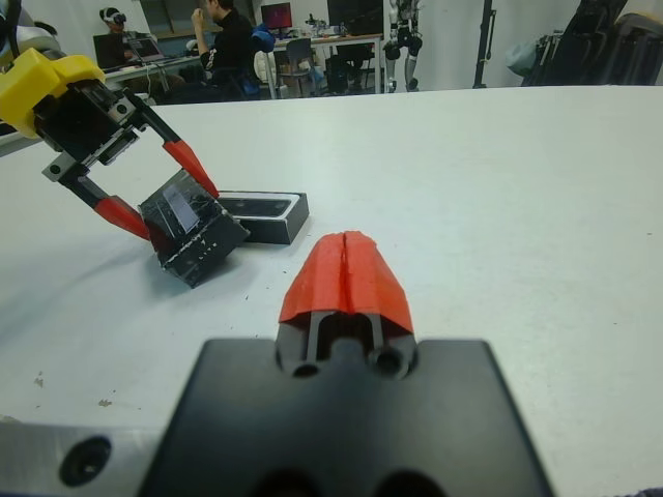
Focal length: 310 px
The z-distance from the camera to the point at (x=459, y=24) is 111.1in.
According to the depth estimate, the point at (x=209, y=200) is 8.8in from the camera.
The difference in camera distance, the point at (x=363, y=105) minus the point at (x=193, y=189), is 13.0in.
